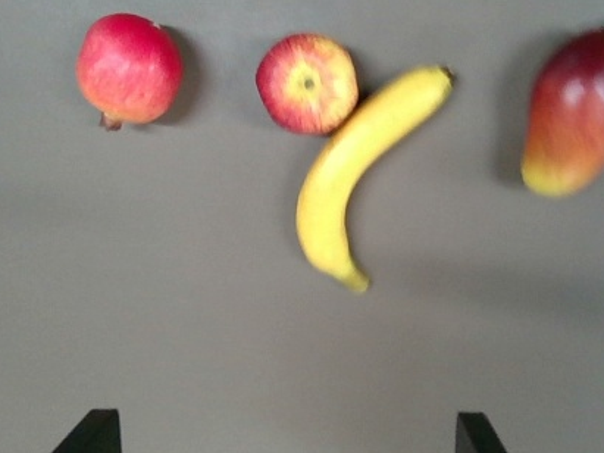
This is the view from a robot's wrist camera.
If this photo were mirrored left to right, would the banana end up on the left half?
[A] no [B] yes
[B]
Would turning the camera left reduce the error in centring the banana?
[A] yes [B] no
[B]
